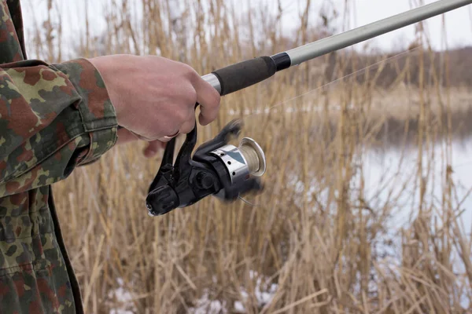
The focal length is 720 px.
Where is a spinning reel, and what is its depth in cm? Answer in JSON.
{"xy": [207, 170], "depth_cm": 72.6}
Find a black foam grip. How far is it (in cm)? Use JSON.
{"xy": [245, 74], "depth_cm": 74.7}
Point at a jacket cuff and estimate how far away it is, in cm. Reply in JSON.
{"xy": [93, 107], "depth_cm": 60.0}
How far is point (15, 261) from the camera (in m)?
0.659
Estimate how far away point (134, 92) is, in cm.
62.0
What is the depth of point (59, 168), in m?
0.602
